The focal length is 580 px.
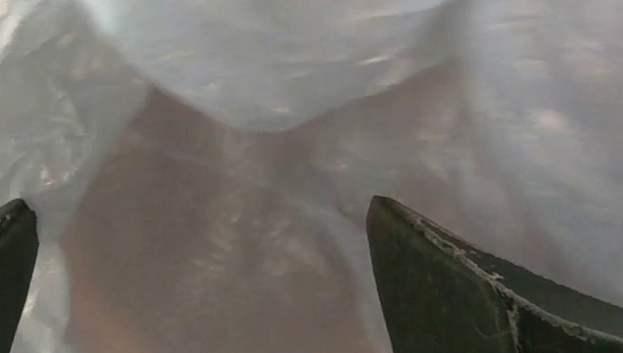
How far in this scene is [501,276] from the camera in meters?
0.101

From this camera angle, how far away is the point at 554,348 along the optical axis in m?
0.077

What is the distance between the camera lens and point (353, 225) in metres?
0.183

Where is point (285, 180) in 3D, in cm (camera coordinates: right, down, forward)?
(-0.9, 0.1, 18.6)

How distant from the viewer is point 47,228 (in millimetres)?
174

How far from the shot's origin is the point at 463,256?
0.357 feet

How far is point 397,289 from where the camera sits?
13.4cm

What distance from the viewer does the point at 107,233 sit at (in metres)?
0.183

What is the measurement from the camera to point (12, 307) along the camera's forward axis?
12.3 centimetres

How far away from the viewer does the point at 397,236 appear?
133 millimetres
